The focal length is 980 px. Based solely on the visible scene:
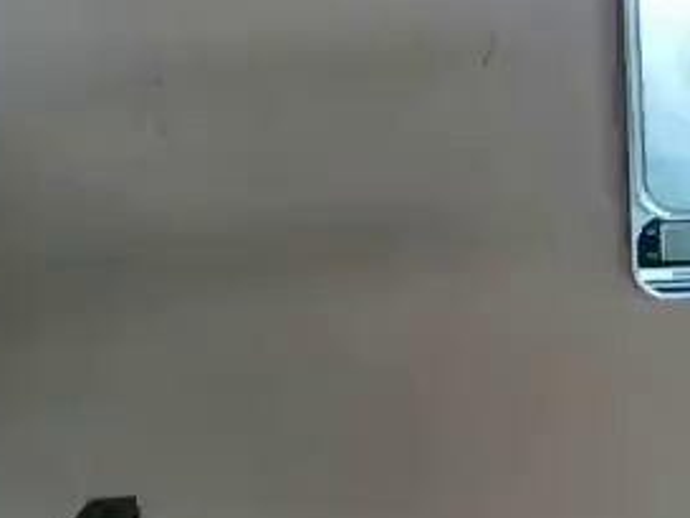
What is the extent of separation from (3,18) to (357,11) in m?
0.207

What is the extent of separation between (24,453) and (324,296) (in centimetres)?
22.4

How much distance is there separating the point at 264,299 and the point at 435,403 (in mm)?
123

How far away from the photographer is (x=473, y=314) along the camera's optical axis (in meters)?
0.593

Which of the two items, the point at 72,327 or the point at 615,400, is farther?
the point at 72,327

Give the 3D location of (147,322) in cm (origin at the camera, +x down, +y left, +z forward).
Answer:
(3.7, 11.8, 63.2)

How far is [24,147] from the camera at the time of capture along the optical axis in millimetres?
612

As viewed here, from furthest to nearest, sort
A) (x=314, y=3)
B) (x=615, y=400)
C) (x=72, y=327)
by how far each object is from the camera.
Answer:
(x=72, y=327) → (x=615, y=400) → (x=314, y=3)

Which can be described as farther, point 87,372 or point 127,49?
point 87,372

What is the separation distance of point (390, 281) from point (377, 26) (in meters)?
0.153

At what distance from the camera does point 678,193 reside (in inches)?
20.52

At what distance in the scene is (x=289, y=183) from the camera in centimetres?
59.0

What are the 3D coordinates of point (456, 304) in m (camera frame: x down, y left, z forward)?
(0.027, -0.068, 0.593)

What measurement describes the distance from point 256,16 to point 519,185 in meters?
0.180

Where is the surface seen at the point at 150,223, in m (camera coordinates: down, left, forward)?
(-0.023, 0.114, 0.613)

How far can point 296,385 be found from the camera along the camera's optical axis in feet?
2.058

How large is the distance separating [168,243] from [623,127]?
281mm

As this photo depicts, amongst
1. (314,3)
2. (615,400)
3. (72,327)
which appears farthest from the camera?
(72,327)

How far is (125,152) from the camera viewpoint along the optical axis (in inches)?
23.69

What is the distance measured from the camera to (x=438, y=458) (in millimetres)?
625

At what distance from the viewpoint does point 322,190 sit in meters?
0.587

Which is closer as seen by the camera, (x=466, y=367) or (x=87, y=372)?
(x=466, y=367)

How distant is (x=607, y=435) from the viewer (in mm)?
601
